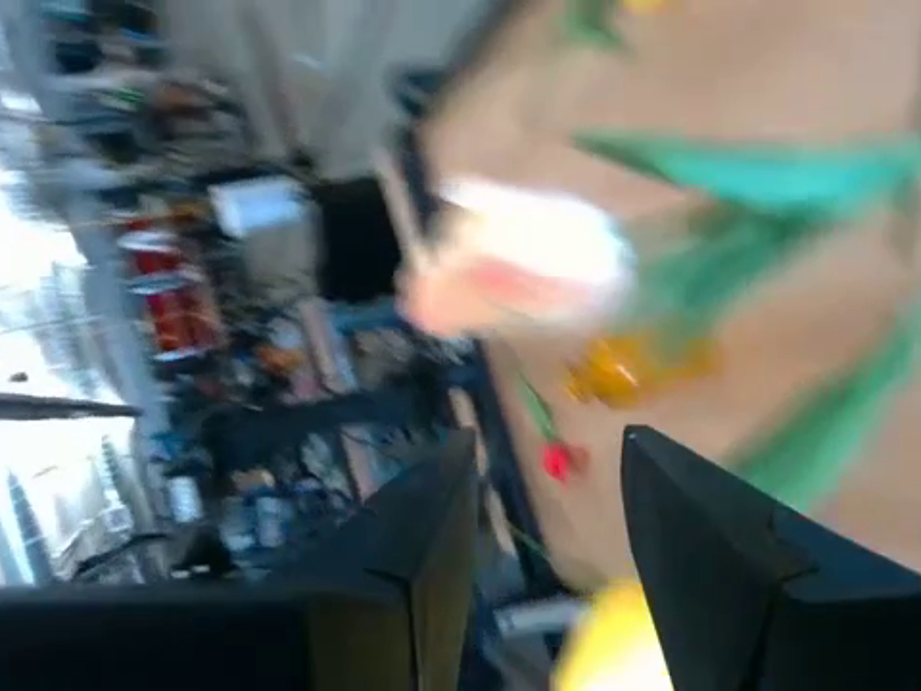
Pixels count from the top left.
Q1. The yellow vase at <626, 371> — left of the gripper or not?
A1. No.

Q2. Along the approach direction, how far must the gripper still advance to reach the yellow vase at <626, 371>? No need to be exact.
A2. 15 inches.

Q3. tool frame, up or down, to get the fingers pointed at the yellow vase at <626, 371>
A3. Down.

